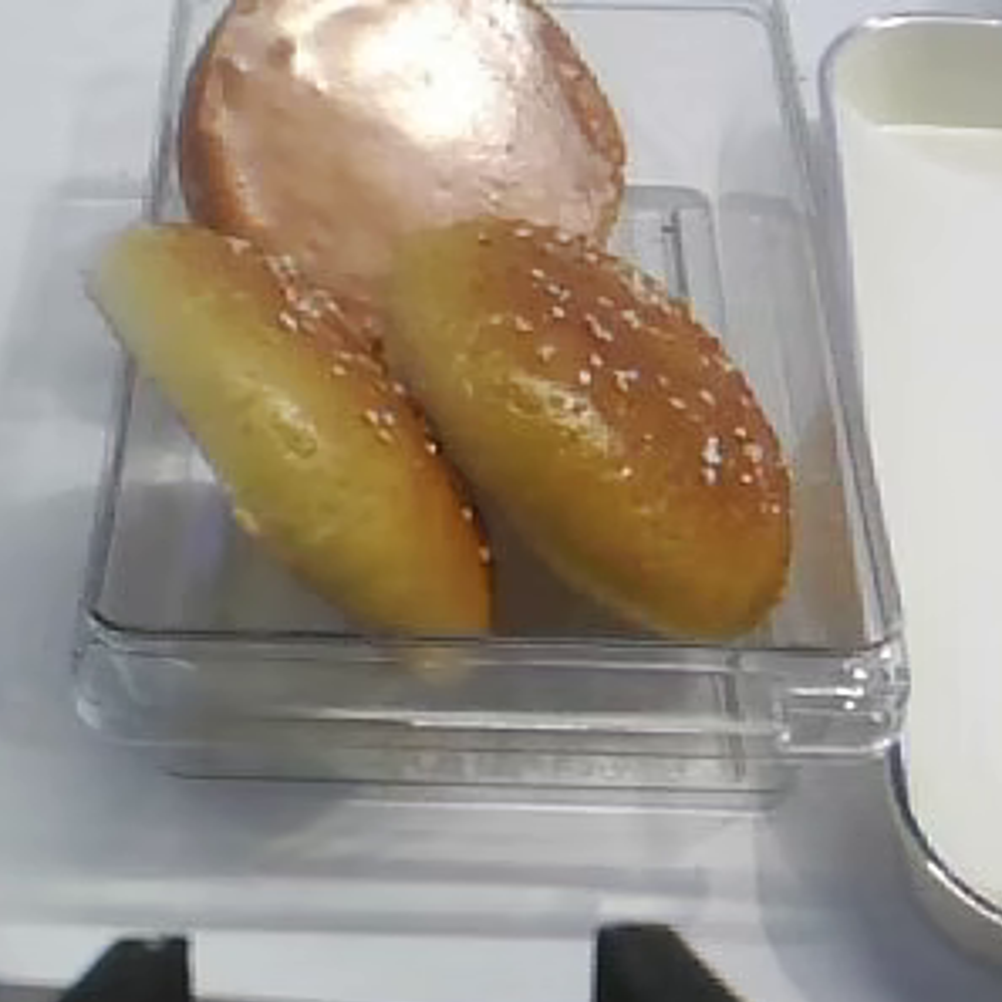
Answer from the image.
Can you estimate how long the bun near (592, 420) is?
3.7 inches
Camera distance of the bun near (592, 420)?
11.0 inches
